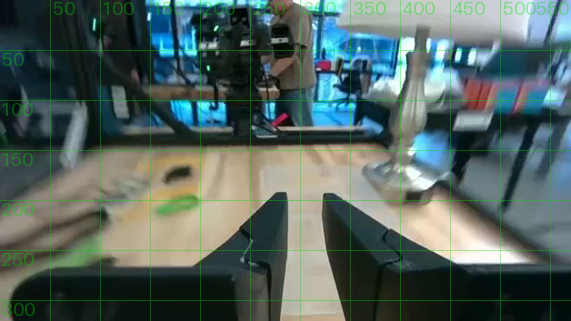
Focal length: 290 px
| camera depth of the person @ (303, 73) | 72 in. |
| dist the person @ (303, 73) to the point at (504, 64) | 41 in. |
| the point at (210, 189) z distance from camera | 20 in. |
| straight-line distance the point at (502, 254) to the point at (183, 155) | 24 in. |
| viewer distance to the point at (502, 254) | 15 in. |
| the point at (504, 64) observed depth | 54 in. |
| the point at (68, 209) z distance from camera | 17 in. |
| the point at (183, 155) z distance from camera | 27 in. |
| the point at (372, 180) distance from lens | 20 in. |
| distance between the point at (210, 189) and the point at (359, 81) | 167 in. |
